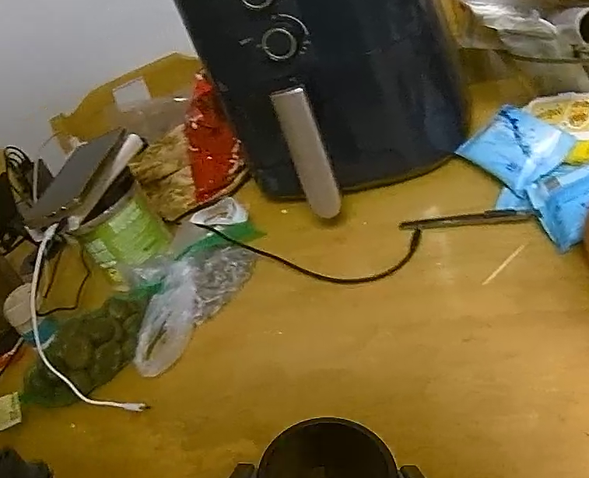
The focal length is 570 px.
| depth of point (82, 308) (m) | 0.43 |
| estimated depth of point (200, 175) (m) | 0.48 |
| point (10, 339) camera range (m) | 0.43 |
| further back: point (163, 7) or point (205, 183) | point (163, 7) |
